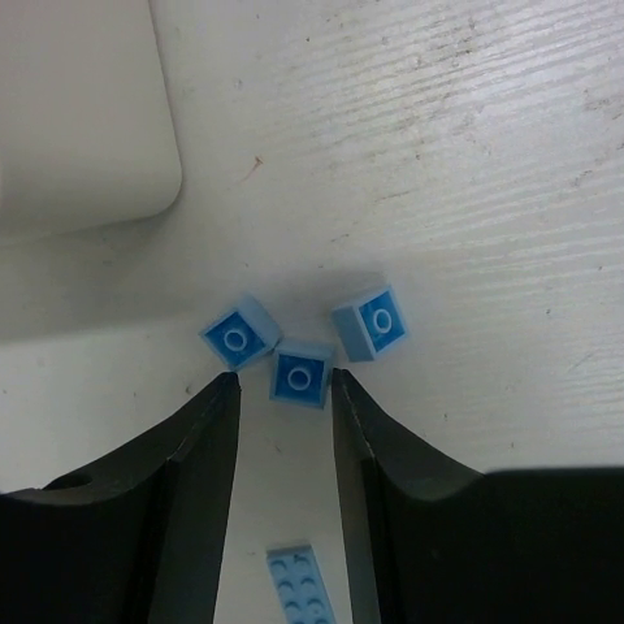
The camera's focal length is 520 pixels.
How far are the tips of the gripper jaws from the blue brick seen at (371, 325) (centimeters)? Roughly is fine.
Distance is 3 cm.
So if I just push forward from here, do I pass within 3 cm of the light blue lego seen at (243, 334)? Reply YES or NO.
YES.
